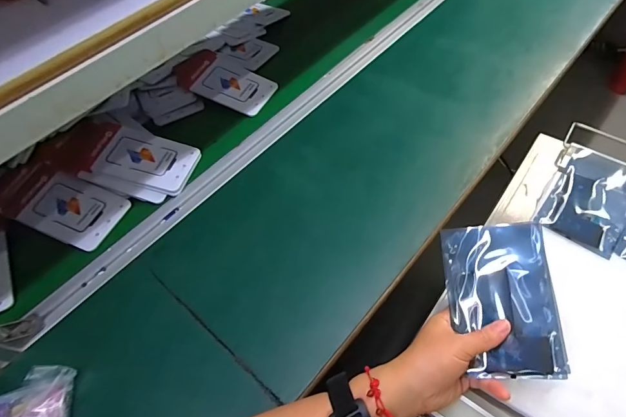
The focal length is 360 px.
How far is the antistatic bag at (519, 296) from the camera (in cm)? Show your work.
Edge pixels: (489, 225), (515, 379)
Physical size ≈ 15.5 cm
Size in the image = √((515 - 489)² + (379 - 225)²) = 156 px
Depth = focal length · physical size / size in the image = 360 · 15.5 / 156 = 35.8 cm
